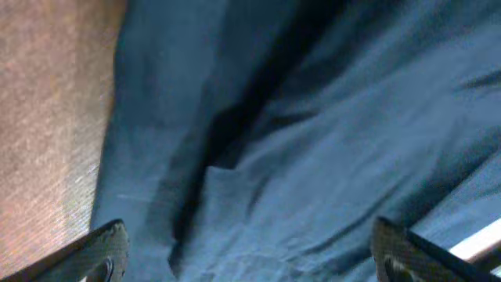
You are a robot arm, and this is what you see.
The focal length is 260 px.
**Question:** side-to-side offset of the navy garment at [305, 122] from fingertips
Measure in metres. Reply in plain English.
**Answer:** For the fingers to line up with the navy garment at [305, 122], the hand should shift 0.033 metres to the right.

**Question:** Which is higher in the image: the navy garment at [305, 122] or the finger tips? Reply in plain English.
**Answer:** The navy garment at [305, 122] is higher in the image.

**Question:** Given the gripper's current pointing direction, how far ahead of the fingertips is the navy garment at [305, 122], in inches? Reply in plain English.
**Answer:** The approach depth from the fingertips to the navy garment at [305, 122] is about 2.8 inches.

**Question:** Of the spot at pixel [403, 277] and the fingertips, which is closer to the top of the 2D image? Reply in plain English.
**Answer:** The fingertips are nearer the top of the 2D image than the spot at pixel [403, 277].

